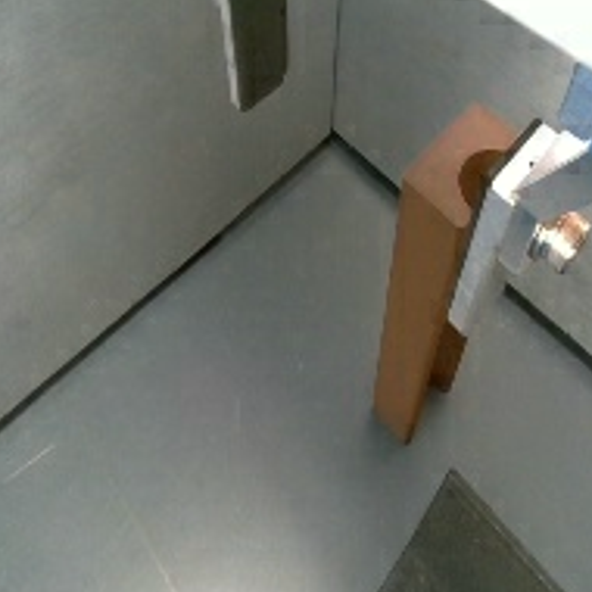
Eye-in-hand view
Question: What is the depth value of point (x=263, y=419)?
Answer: 306mm

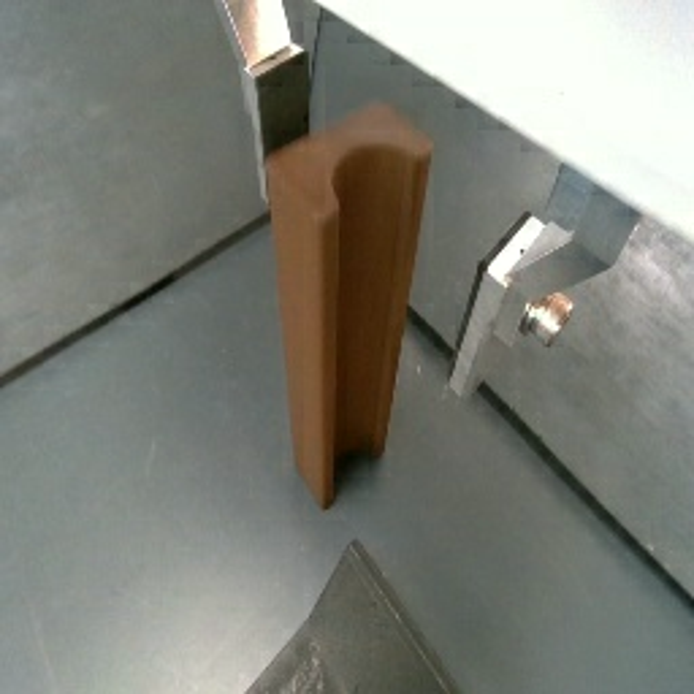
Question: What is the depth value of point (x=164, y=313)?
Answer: 301mm

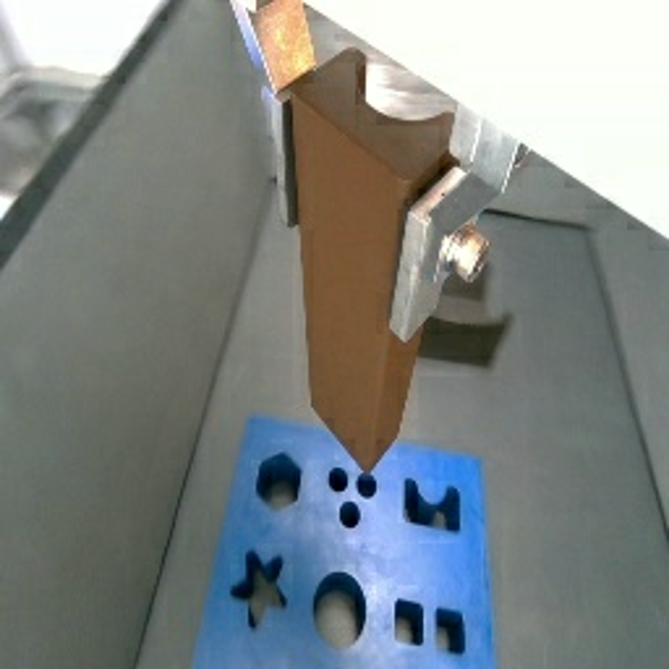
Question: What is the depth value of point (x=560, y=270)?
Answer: 587mm

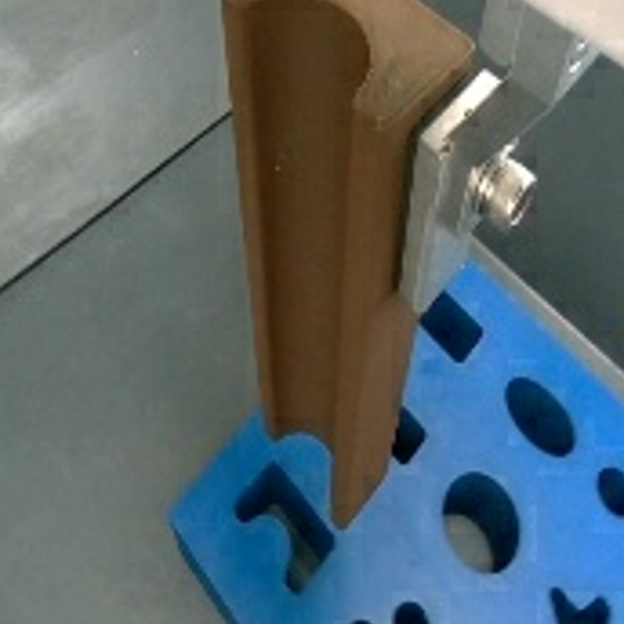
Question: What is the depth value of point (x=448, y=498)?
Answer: 336mm

